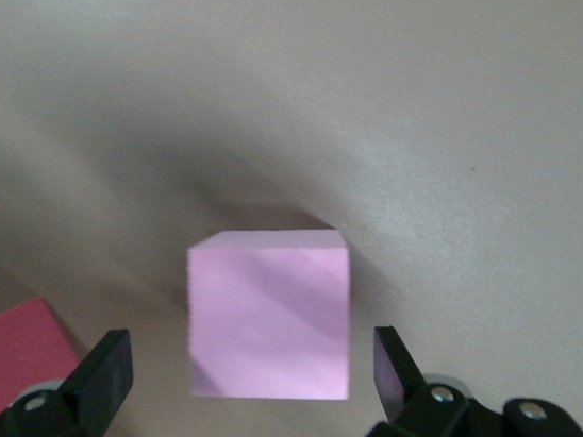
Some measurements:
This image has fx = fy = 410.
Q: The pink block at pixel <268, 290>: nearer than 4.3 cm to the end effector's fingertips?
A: Yep.
